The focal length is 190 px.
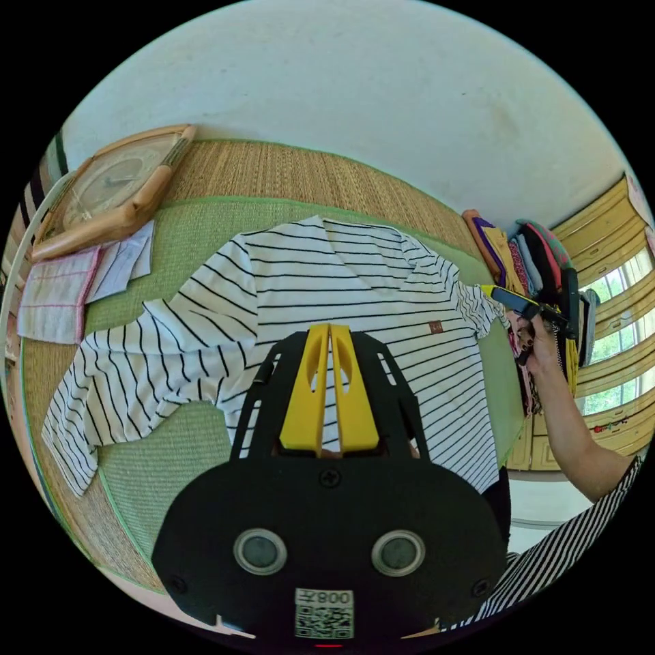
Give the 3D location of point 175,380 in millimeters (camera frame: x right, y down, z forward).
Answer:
(-233, 70, 230)

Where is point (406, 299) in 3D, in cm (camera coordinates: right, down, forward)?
(19.6, -8.5, 45.7)

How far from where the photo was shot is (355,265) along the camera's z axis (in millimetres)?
423

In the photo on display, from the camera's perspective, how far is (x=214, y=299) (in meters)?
0.285

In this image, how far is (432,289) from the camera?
0.516 meters

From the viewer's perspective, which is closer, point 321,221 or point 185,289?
point 185,289

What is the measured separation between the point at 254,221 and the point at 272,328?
25.4cm

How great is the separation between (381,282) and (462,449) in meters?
0.531

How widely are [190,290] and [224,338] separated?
0.113 metres

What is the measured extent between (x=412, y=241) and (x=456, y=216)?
733 millimetres

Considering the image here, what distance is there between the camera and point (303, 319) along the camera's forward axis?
33.8cm

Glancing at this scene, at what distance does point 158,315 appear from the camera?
0.218 m

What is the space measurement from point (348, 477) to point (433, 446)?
48.2 centimetres

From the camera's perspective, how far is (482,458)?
44.3 cm

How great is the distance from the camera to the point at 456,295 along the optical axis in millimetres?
541

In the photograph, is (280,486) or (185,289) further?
(185,289)

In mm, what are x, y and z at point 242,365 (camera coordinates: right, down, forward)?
(-130, 47, 270)

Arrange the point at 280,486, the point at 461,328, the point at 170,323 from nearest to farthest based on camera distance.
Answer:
the point at 280,486, the point at 170,323, the point at 461,328

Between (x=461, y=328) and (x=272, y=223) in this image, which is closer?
(x=272, y=223)

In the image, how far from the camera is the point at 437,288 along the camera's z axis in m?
0.526

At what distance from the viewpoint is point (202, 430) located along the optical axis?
9.46 inches

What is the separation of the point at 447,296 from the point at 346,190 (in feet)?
1.530

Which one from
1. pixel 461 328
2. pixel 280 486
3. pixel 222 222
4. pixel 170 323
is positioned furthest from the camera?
pixel 461 328
